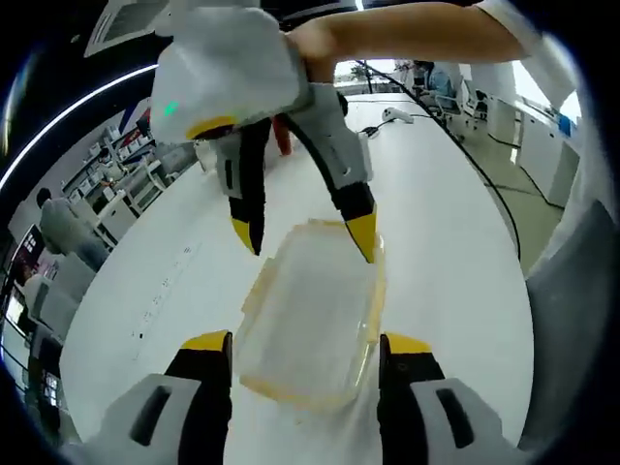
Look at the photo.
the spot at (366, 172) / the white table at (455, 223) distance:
0.240 metres.
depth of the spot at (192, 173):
0.838 metres.
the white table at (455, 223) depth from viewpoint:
0.259 metres.
